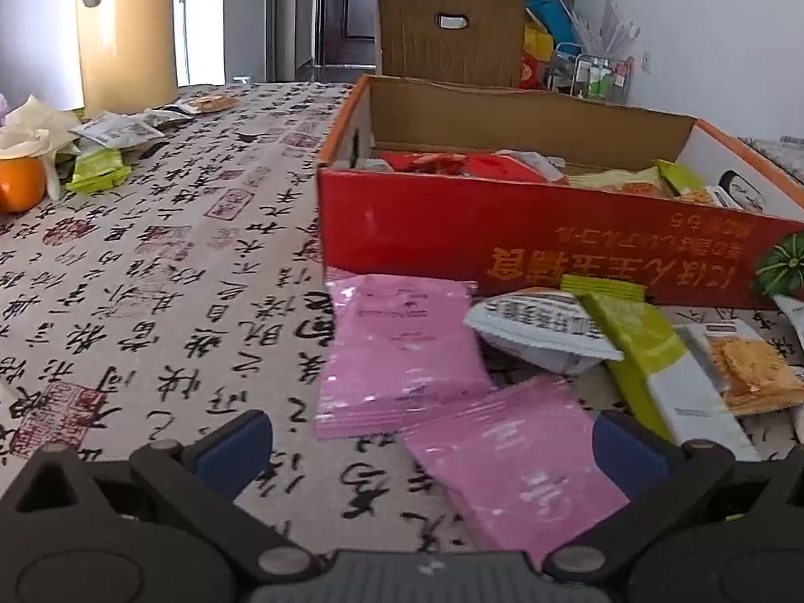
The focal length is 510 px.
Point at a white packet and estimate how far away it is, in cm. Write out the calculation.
Location: (542, 327)
Opposite edges: (484, 300), (621, 358)
Size in pixels = sqrt((621 - 484)^2 + (358 - 300)^2) = 149 px
Actual size ≈ 5.9 cm
Depth = focal length * actual size / size in pixels = 510 * 5.9 / 149 = 20.2 cm
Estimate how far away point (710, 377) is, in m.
0.203
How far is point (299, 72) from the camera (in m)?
3.840
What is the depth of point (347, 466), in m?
0.176
